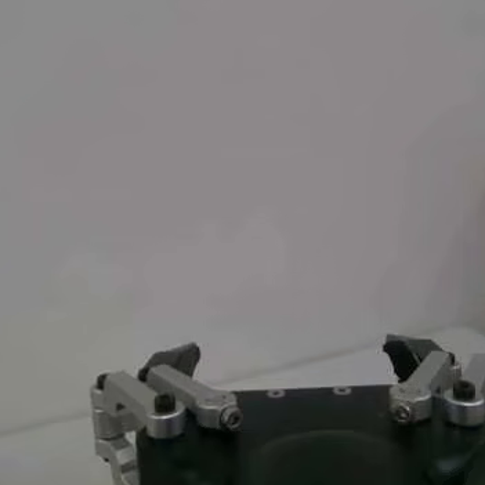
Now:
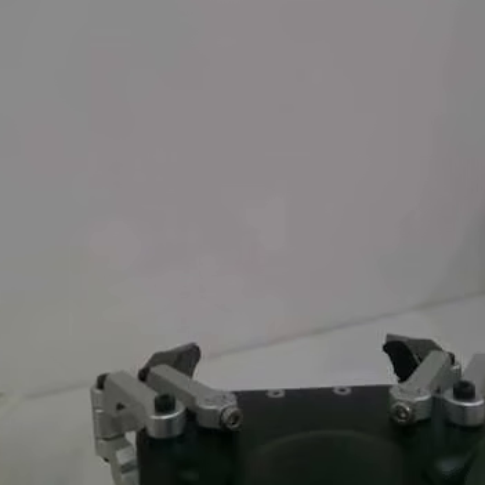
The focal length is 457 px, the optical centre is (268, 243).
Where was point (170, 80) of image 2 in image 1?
[138, 112]
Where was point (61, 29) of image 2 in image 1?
[28, 61]
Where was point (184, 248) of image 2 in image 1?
[153, 280]
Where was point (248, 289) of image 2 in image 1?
[218, 322]
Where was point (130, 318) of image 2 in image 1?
[98, 352]
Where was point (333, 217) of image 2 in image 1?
[305, 248]
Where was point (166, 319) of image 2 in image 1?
[135, 353]
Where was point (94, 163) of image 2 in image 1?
[61, 195]
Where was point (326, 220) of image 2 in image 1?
[298, 251]
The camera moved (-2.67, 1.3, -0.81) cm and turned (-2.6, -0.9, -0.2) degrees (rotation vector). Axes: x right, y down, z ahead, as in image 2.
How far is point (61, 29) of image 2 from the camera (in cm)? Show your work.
Match in image 1: (28, 61)
Lens distortion: small
With the camera's turn undone = (28, 61) rotated by (2.6, 0.9, 0.2) degrees = (33, 37)
Parallax in x = 33 - 61 = -28 px
Pixels from centre = 33 - 268 = -235 px
Depth = (focal length × move right - pixels from centre × move ahead) / parallax = (457 × (-2.67) - (-235) × (-0.81)) / (-28) = (-1220.19 - 190.35) / (-28) = -1410.54 / (-28) = 50.4 cm
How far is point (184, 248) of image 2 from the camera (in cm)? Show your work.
Match in image 1: (153, 280)
Lens distortion: small
With the camera's turn undone = (153, 280) rotated by (2.6, 0.9, 0.2) degrees = (161, 259)
Parallax in x = 161 - 184 = -23 px
Pixels from centre = 161 - 268 = -107 px
Depth = (focal length × move right - pixels from centre × move ahead) / parallax = (457 × (-2.67) - (-107) × (-0.81)) / (-23) = (-1220.19 - 86.67) / (-23) = -1306.86 / (-23) = 56.8 cm
